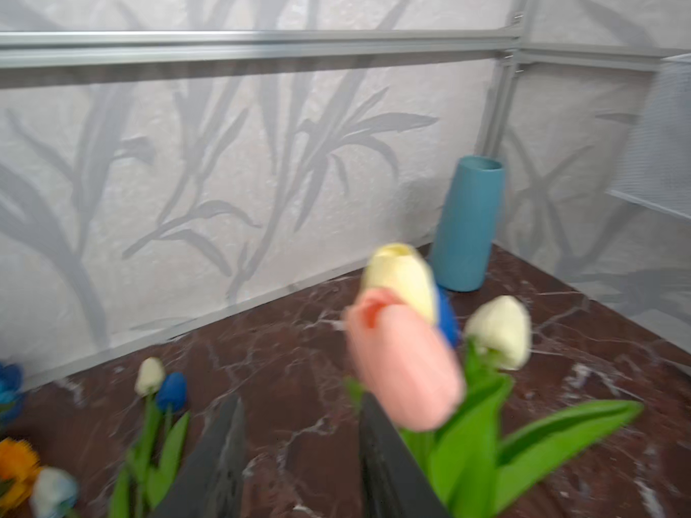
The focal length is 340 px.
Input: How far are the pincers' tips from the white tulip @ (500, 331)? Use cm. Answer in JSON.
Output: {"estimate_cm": 17.5}
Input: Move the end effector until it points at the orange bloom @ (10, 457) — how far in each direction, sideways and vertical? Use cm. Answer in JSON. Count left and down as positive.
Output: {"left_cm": 28.6, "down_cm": 26.6}
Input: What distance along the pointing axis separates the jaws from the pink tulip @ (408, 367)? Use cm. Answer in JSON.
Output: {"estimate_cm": 2.0}
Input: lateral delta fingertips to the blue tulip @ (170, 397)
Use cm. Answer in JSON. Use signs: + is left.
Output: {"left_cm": 15.6}
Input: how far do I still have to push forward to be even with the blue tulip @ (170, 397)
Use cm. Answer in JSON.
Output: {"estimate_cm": 22.6}
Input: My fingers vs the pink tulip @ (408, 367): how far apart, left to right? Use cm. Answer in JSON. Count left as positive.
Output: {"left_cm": -3.8}
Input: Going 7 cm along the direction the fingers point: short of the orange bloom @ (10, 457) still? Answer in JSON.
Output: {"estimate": true}
